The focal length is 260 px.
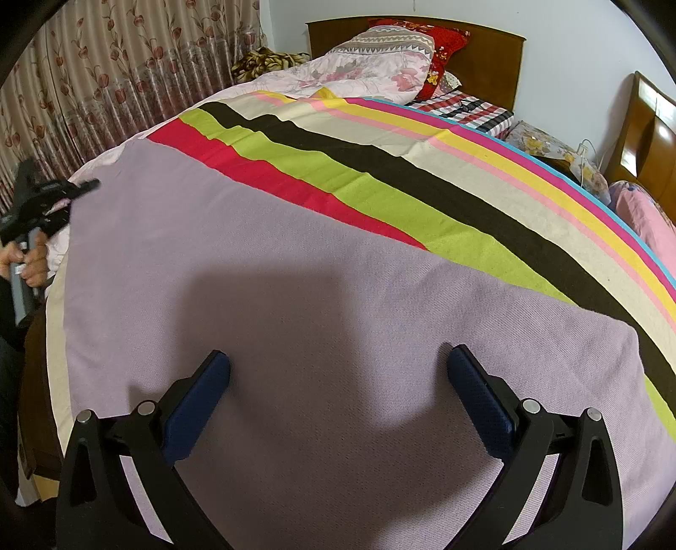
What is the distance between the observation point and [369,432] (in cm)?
9.2

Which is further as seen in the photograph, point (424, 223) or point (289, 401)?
point (424, 223)

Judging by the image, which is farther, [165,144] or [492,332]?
[165,144]

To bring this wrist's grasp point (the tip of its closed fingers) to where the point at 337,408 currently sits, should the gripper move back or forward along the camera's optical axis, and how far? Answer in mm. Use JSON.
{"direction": "back", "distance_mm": 30}

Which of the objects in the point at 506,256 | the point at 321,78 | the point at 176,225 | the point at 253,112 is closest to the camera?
the point at 506,256

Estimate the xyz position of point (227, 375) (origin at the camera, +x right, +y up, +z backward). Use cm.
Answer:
(-5.0, -4.2, -10.4)

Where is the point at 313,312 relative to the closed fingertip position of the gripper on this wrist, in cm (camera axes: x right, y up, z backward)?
(-1.4, 2.1, 0.3)

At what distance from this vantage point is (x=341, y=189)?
0.644 ft

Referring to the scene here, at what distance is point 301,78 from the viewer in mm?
994

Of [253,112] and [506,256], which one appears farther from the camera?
[253,112]

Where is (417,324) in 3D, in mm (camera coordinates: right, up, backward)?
(36, -21, -117)

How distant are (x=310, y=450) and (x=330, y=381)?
0.103 ft

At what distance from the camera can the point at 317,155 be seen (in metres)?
0.234

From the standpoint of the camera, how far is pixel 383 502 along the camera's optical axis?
74mm

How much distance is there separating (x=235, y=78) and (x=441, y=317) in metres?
2.130

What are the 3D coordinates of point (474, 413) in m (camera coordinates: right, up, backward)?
(0.049, -0.048, -0.077)

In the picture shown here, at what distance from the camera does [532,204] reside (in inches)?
7.30

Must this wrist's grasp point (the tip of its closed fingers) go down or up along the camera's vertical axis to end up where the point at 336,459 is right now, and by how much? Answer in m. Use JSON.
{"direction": "down", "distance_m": 0.034}

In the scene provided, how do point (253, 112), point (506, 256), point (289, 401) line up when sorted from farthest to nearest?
point (253, 112)
point (506, 256)
point (289, 401)

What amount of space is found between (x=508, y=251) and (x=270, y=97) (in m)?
0.453

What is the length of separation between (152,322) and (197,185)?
0.434 feet

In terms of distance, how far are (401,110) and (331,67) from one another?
1.011 m

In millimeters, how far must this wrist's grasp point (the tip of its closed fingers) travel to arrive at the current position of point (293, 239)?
72

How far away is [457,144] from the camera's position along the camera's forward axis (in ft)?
0.824

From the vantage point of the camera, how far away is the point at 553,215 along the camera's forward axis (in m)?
0.178

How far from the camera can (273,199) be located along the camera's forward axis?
176 mm

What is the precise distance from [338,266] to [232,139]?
253 millimetres
